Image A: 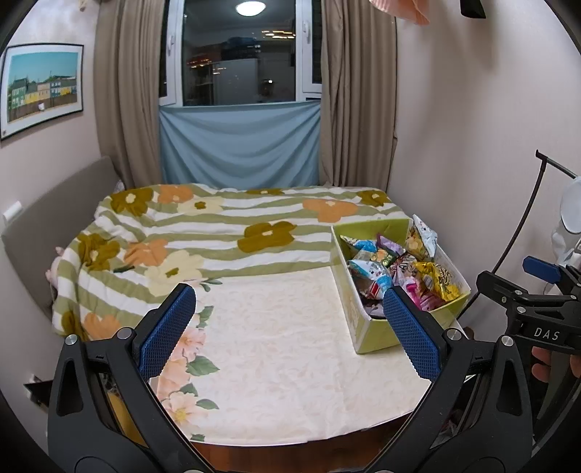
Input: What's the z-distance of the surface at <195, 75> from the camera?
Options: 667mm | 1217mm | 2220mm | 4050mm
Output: 1217mm
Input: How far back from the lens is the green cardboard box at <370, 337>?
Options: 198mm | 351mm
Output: 351mm
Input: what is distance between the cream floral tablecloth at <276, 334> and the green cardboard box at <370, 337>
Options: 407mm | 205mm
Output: 205mm
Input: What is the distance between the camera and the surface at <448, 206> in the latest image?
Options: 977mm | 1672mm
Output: 977mm
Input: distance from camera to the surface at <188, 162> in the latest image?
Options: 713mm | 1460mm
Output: 1460mm
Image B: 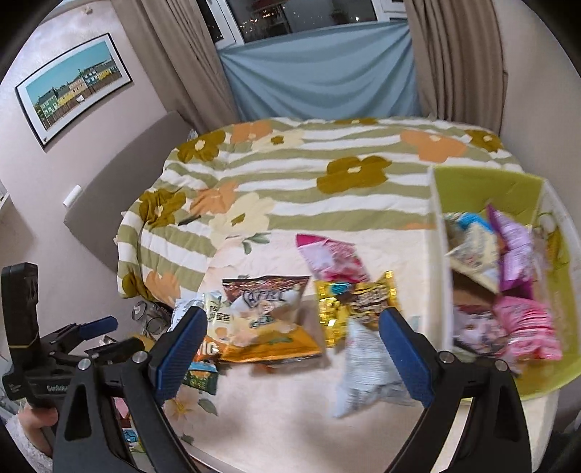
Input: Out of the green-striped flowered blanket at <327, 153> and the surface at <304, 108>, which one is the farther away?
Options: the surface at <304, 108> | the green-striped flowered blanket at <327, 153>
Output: the surface at <304, 108>
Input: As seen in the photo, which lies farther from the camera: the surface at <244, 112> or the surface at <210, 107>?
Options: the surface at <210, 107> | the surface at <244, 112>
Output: the surface at <244, 112>
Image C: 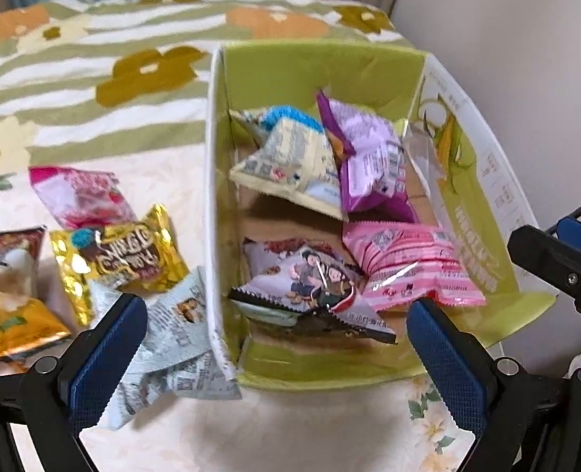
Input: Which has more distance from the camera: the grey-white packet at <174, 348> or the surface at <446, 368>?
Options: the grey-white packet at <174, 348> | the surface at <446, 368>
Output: the grey-white packet at <174, 348>
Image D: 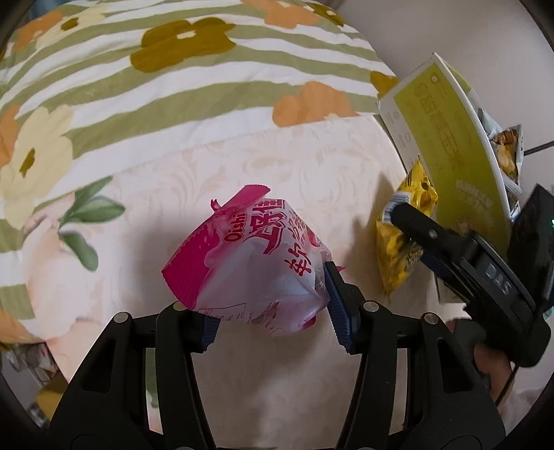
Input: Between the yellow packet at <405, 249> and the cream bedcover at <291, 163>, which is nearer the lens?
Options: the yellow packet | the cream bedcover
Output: the yellow packet
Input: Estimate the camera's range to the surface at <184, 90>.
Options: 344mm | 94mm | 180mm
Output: 344mm
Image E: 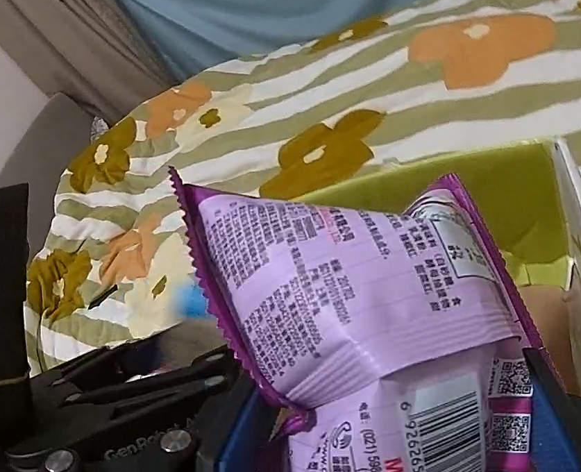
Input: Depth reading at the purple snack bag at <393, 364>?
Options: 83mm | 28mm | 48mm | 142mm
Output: 83mm
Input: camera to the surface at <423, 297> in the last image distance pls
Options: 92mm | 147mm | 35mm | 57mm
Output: 92mm
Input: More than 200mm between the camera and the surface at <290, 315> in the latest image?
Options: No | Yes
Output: No
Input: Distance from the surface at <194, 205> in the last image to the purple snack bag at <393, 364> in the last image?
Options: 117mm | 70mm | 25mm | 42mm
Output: 70mm
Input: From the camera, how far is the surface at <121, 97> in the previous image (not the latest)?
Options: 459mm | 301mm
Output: 301mm
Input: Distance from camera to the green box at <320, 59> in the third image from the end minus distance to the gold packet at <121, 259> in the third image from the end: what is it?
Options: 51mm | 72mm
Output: 72mm
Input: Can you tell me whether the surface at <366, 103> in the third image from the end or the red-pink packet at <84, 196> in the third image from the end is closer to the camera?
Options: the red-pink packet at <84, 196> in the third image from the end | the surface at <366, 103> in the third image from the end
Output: the red-pink packet at <84, 196> in the third image from the end
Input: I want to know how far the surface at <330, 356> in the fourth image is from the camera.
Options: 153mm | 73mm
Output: 153mm
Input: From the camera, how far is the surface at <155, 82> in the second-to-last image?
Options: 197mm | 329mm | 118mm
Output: 329mm
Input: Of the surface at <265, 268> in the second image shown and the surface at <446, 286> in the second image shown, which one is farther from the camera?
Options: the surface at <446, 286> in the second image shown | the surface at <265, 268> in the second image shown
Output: the surface at <265, 268> in the second image shown
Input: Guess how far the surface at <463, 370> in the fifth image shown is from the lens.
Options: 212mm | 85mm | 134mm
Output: 85mm
